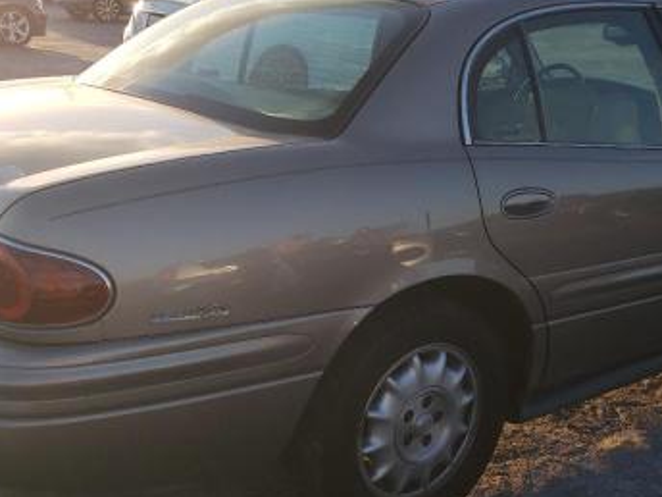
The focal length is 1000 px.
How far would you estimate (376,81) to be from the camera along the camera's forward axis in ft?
9.12

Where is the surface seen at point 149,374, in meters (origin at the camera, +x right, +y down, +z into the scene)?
(-0.41, 0.29, 2.28)

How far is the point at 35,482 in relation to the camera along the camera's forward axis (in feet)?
7.51

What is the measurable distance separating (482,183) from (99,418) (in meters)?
1.21

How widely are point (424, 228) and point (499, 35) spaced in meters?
0.73

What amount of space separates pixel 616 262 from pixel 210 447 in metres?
1.46

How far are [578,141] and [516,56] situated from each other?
33cm

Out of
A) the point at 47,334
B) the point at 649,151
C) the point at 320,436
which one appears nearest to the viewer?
the point at 47,334

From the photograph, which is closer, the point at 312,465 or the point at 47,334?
the point at 47,334

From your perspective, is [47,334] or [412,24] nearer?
[47,334]

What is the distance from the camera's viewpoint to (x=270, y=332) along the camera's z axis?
2413 millimetres

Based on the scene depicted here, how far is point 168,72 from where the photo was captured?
3.35 meters

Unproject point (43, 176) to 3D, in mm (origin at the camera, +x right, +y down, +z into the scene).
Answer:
(-657, -164, 2337)

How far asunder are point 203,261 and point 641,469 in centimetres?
191

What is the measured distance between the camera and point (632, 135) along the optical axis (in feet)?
10.7

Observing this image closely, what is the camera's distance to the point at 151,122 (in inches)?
112

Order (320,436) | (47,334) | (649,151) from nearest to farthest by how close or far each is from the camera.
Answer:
(47,334), (320,436), (649,151)

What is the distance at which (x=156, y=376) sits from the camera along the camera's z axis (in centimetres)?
228

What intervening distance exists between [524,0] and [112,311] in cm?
169

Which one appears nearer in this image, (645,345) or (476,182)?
(476,182)

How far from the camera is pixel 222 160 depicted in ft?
7.98

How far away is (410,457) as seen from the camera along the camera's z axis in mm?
2836

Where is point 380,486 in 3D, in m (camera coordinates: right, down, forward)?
(0.14, 0.68, 2.81)
